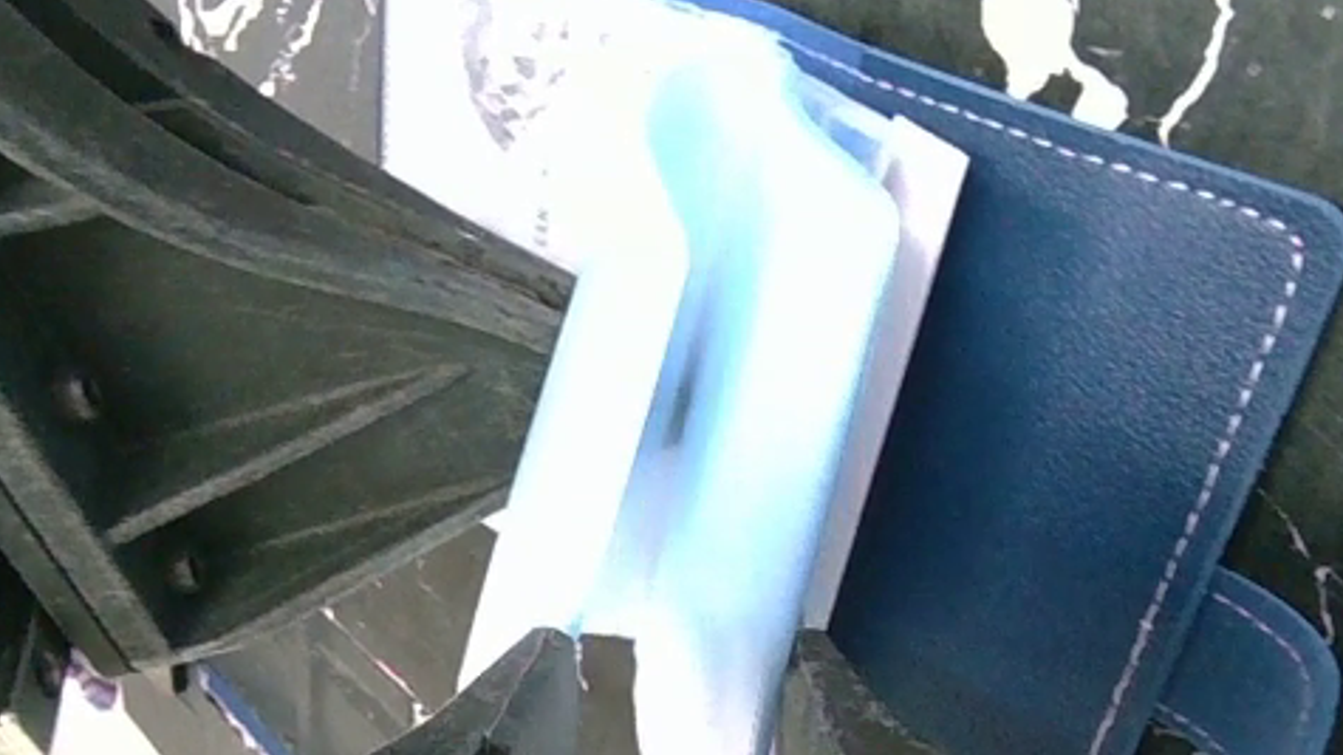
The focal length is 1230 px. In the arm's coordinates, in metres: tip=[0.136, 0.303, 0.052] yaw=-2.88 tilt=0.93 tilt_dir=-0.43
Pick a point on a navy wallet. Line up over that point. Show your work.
Navy wallet: pixel (1050, 623)
Where the gripper would land: (713, 632)
Gap right in the picture ≈ 0.031 m
Gap up in the picture ≈ 0.002 m
Picture right, in the arm's axes = (cos(yaw), sin(yaw)) = (cos(-2.88), sin(-2.88)) = (-0.966, -0.259)
Picture up, in the arm's axes = (-sin(yaw), cos(yaw)) = (0.259, -0.966)
Move = gap right × picture right + gap up × picture up = 0.031 × (-0.966, -0.259) + 0.002 × (0.259, -0.966) = (-0.029, -0.010) m
Goal = tip + move = (0.136, 0.303) + (-0.029, -0.010) = (0.107, 0.293) m
Length of the move = √((-0.029)² + (-0.010)²) = 0.031 m
Lined up to begin with (within 0.02 m)? 0.031 ≥ 0.02, so no
